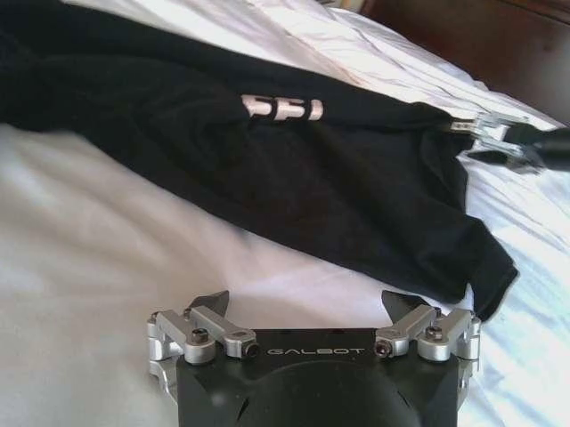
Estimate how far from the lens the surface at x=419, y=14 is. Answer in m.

1.769 meters.

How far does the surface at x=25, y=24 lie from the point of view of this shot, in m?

0.316 meters.

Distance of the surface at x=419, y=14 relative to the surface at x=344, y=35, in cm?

116.3 centimeters.

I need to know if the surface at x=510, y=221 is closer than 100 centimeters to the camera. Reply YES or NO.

YES.

